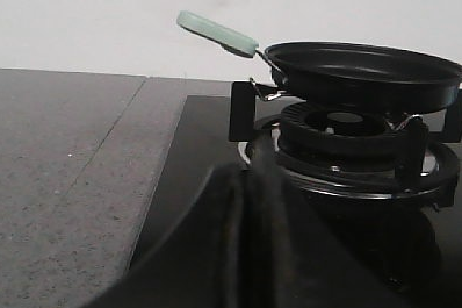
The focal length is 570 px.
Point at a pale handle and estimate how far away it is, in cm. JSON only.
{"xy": [216, 31], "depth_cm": 42.0}
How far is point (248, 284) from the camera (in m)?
0.087
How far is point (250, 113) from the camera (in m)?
0.457
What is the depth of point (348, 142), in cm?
43.0
